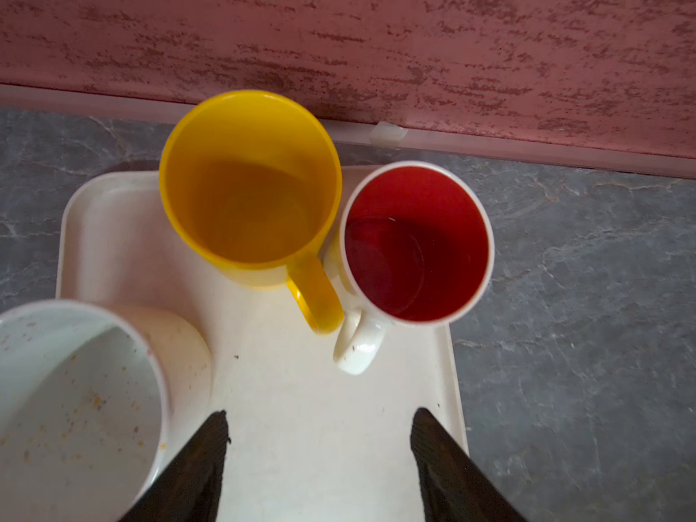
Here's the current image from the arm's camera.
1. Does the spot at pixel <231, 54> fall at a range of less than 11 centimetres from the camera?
No
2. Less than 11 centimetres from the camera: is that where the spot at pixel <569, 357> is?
No
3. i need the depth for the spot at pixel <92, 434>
Roughly 16.7 centimetres
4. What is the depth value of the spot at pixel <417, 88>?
Roughly 24.3 centimetres
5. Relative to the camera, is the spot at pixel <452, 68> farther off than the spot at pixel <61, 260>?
Yes
